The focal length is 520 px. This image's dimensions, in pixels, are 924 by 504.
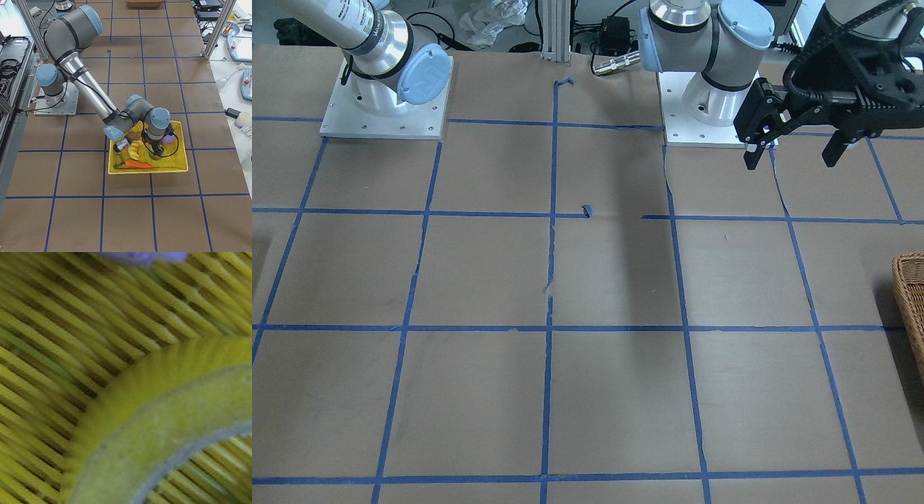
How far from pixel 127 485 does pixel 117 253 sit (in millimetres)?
62

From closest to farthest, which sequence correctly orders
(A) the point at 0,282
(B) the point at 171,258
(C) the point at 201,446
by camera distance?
(B) the point at 171,258 < (C) the point at 201,446 < (A) the point at 0,282

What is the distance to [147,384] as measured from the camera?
144 millimetres

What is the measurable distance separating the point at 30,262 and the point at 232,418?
0.271 feet

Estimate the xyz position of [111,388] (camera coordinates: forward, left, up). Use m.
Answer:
(0.170, 0.005, -0.003)

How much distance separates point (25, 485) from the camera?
18.4 cm

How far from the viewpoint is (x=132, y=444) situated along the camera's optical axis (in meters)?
0.130

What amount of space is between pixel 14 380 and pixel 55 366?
0.015 m

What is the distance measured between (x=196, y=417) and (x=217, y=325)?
0.191 ft

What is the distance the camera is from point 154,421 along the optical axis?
0.424 ft

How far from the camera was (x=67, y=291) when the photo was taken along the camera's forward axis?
0.560 feet

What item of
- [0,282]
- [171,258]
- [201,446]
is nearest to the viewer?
[171,258]

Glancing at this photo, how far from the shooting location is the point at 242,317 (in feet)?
0.589

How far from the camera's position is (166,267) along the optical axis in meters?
0.173

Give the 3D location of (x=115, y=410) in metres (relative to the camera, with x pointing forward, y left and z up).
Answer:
(0.143, 0.003, -0.009)

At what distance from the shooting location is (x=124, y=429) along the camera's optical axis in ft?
0.423

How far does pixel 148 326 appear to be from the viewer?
0.578ft

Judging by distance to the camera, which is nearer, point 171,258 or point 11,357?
point 171,258

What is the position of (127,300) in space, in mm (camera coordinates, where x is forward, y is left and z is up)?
(174, 0, 26)

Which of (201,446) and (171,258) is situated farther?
(201,446)

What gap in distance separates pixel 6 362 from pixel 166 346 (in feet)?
0.180
